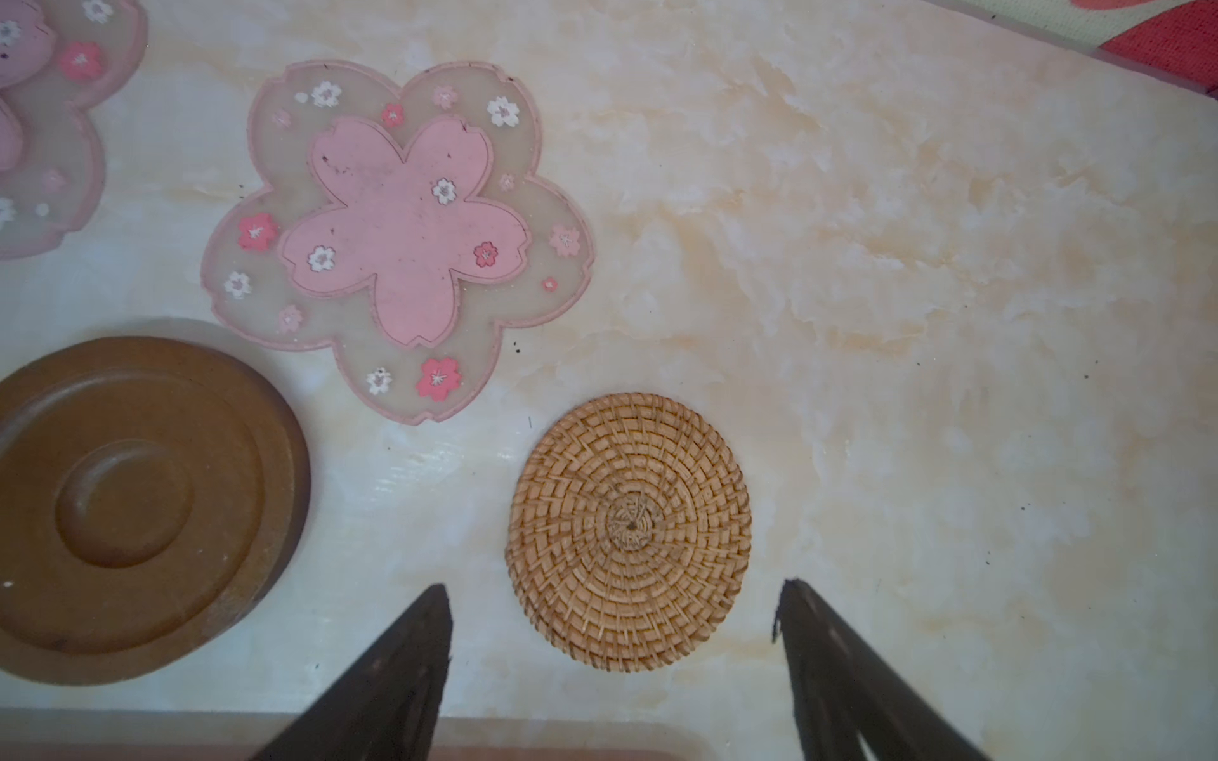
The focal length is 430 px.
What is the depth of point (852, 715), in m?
0.068
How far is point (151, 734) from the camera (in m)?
0.150
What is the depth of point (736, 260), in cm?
21.3
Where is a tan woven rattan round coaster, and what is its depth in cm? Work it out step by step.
Pixel: (628, 532)
Edge pixels: (511, 515), (749, 550)
Apparent size = √((749 - 511)² + (550 - 515)²) = 241 px
True size ≈ 10.6 cm
Distance = focal length · true size / apparent size = 430 · 10.6 / 241 = 18.9 cm
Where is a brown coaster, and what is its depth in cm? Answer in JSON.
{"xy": [154, 455], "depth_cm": 15.3}
